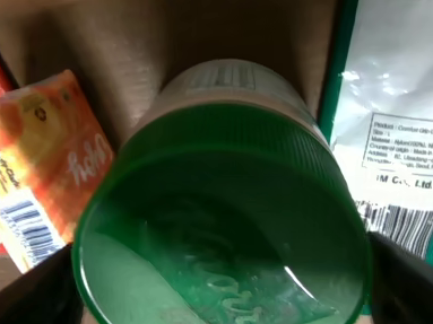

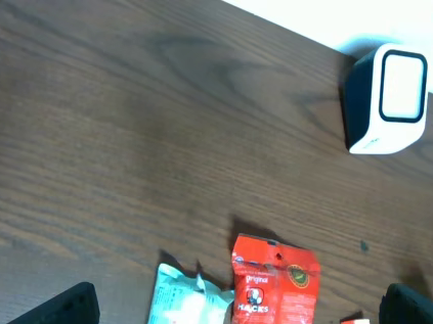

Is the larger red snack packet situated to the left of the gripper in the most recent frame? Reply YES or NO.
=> NO
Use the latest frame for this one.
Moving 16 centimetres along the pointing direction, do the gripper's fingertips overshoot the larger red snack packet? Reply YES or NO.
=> NO
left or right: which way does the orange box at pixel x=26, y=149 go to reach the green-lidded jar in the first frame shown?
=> Right
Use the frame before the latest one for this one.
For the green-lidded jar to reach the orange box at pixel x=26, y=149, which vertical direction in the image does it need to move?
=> Up
